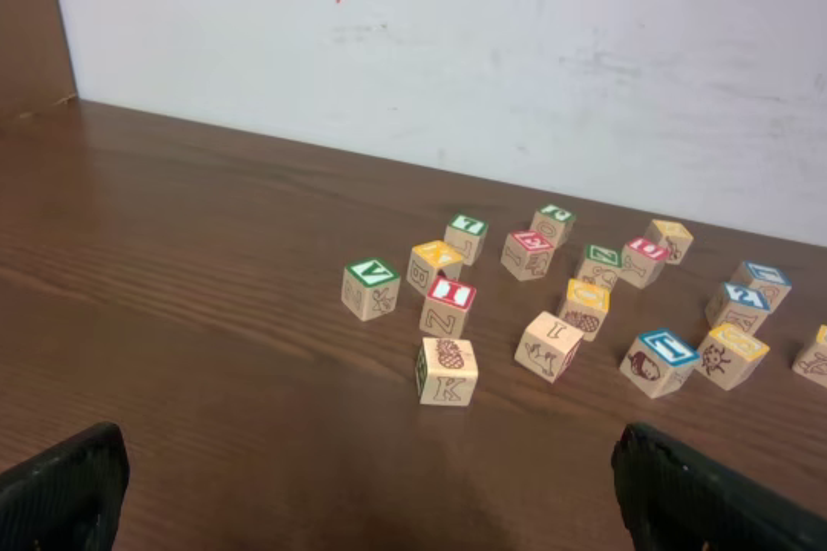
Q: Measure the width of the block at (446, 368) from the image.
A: 0.034 m
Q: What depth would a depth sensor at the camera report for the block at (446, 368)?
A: 0.287 m
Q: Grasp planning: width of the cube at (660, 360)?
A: 0.041 m
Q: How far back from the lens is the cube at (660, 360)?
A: 0.315 m
